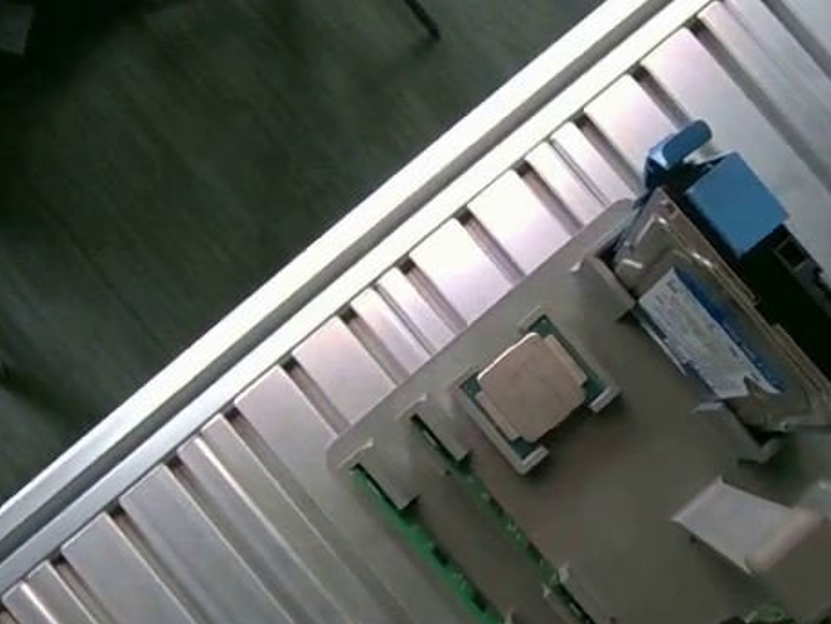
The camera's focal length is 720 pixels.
**Measure the straight-line distance from the grey holder at (653, 479) to the square processor chip at (537, 388).**
0.076 meters

**Grasp planning: width of the square processor chip?**
0.049 meters

